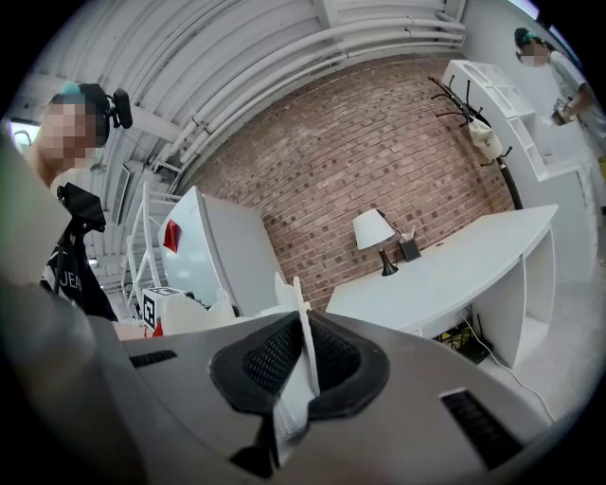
what is distance of pixel [256, 169] to the camera
Tell me briefly. 115.7 cm or so.
Estimate how far from the lens pixel [299, 227] is. Tell me briefly. Depth: 105.1 cm.
Need depth of pixel [258, 178] from the camera. Answer in a sentence. It's roughly 115.2 cm from the lens.
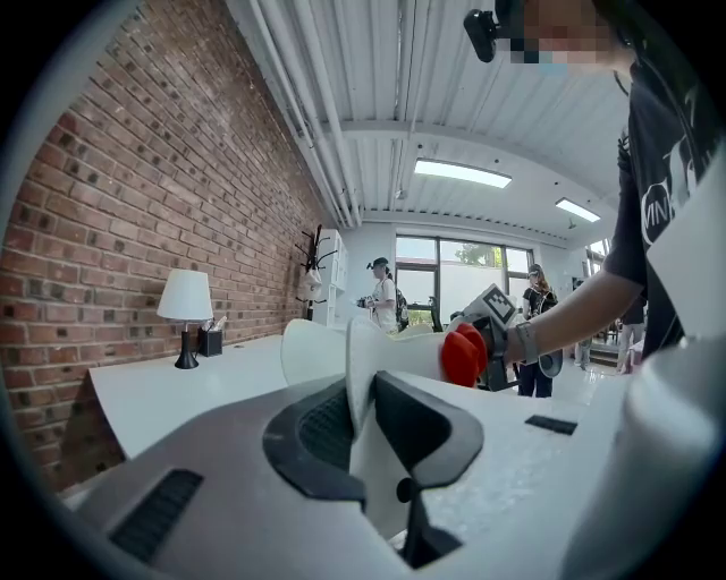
what is distance of pixel [444, 250] to the camera
Tell me briefly. 343.6 cm or so.
Estimate how far from the lens pixel [269, 314] is. Tell me briefly. Depth: 126.4 cm.
Need depth of pixel [348, 381] from the camera. Answer in a sentence. It's roughly 9.2 cm from the lens.
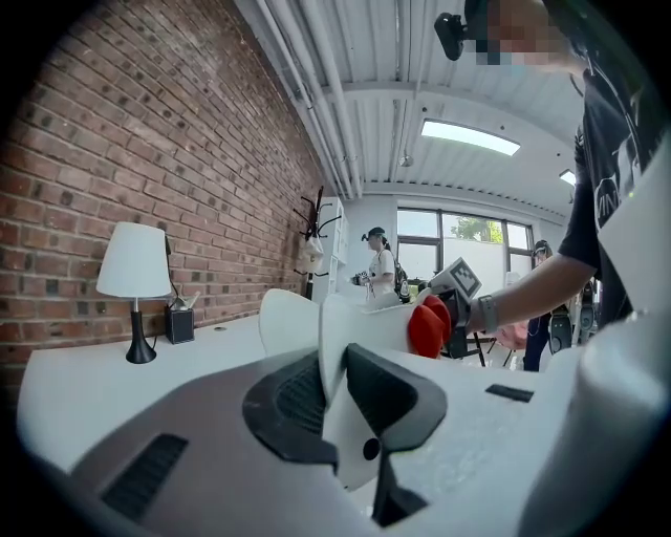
what is distance of pixel [434, 171] to the camera
Tell me briefly. 218.8 cm or so.
Estimate how far from the lens pixel [254, 292] is. Tell me briefly. Depth: 96.0 cm.
Need depth of pixel [464, 220] from the camera. Answer in a sentence. It's roughly 274.5 cm from the lens.
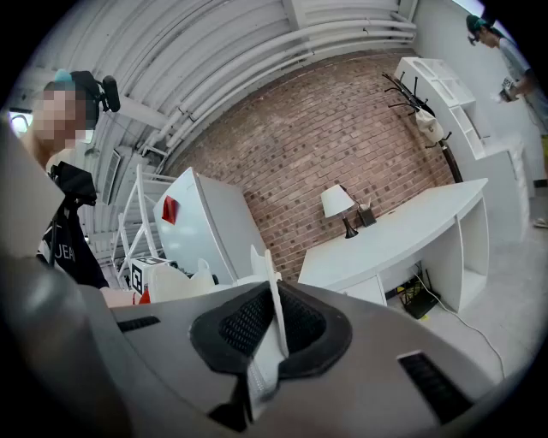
what is distance of pixel [211, 242] to the camera
Tell me briefly. 59.3 cm or so.
Estimate how far from the lens pixel [174, 151] is. Tell me briefly. Depth: 154.5 cm.
Need depth of pixel [262, 239] from the camera. Answer in a sentence. It's roughly 110.7 cm from the lens.
